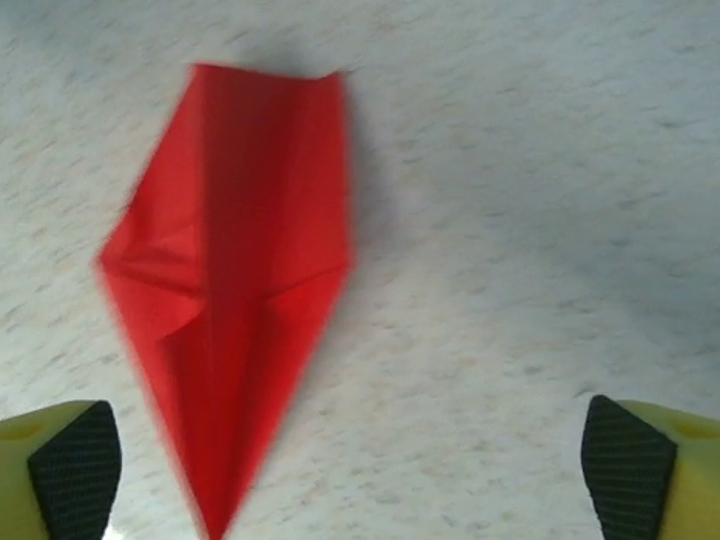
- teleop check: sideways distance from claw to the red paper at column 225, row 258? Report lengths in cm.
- Left by 5.0 cm.
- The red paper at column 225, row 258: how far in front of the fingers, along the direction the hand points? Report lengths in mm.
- 145 mm.
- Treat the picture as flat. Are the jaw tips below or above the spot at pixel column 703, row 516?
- Above.
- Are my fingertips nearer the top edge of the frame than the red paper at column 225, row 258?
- No.
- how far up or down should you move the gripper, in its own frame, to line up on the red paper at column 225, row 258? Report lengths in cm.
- Down by 5.6 cm.
